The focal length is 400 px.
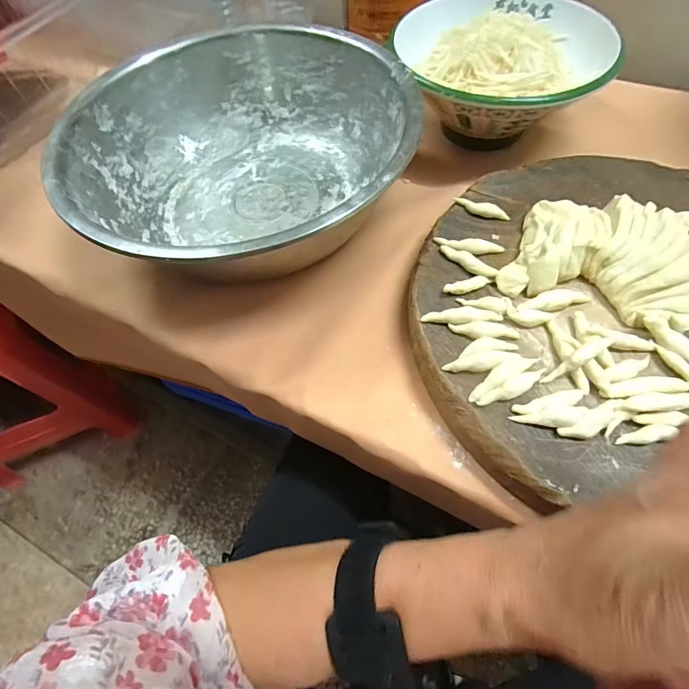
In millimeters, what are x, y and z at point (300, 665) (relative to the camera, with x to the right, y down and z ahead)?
(-20, 149, 188)

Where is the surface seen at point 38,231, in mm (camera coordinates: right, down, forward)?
(-345, -128, 456)

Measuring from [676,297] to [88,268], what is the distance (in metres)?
0.530

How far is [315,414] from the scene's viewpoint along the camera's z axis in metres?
0.339

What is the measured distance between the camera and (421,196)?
1.483 feet

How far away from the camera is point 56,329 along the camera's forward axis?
27.96 inches

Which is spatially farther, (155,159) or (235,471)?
(235,471)

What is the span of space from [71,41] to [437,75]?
560 millimetres

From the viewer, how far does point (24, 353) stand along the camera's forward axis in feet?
2.687

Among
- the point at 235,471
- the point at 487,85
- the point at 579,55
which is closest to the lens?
the point at 487,85

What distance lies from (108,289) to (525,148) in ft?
1.680

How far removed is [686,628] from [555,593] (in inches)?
1.49

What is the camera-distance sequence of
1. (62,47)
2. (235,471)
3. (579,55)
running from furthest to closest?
1. (235,471)
2. (62,47)
3. (579,55)

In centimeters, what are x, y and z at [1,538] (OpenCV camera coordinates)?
(-85.8, 48.6, 101.1)

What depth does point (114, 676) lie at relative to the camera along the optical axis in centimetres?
16.8

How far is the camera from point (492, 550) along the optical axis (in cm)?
17.0

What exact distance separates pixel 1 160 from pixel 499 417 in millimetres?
691

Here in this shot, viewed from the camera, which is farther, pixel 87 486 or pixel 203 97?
pixel 87 486

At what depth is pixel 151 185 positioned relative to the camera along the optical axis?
0.474 m

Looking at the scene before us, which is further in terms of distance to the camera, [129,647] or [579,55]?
[579,55]

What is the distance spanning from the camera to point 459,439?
31.2cm

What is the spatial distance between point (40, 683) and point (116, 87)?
50.9 cm

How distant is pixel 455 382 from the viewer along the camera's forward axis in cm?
29.9
